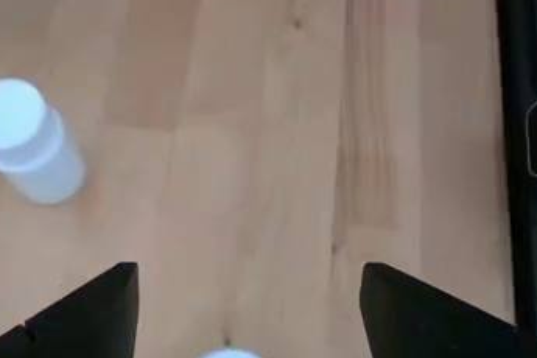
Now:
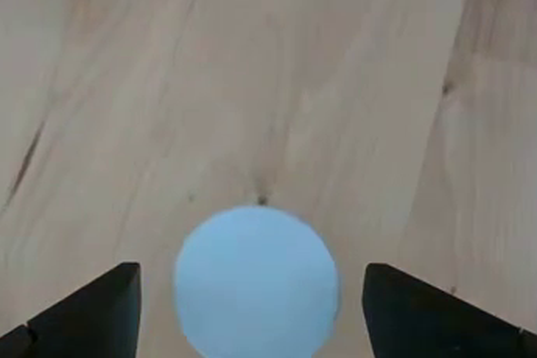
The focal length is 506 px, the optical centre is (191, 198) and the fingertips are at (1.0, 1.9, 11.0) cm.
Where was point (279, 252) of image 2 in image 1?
out of view
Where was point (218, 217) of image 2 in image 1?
out of view
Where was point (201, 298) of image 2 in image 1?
out of view
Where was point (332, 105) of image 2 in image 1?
[262, 269]
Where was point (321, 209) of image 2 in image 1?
[266, 344]
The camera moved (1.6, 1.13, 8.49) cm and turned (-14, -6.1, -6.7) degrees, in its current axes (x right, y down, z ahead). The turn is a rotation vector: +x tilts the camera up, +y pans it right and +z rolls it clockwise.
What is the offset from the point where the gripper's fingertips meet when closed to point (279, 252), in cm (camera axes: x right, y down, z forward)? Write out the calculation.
Match in image 1: out of view, so can't triangulate
Estimated depth: about 10.4 cm
Right of the camera = (x - centre x) * depth / focal length = (279 - 191) * 10.4 / 506 = 1.8 cm
Down from the camera = (y - centre y) * depth / focal length = (252 - 198) * 10.4 / 506 = 1.1 cm
Offset = (right, down, depth) - fingertips = (1.8, 1.1, 10.4) - (1.0, 1.9, 11.0) = (0.8, -0.8, -0.6) cm
Between the fingers? yes
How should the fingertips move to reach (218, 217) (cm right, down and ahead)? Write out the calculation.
Match in image 1: out of view, so can't triangulate
Estimated depth: about 10.6 cm
Right of the camera = (x - centre x) * depth / focal length = (218 - 191) * 10.6 / 506 = 0.6 cm
Down from the camera = (y - centre y) * depth / focal length = (217 - 198) * 10.6 / 506 = 0.4 cm
Offset = (right, down, depth) - fingertips = (0.6, 0.4, 10.6) - (1.0, 1.9, 11.0) = (-0.4, -1.5, -0.4) cm
Between the fingers? maybe
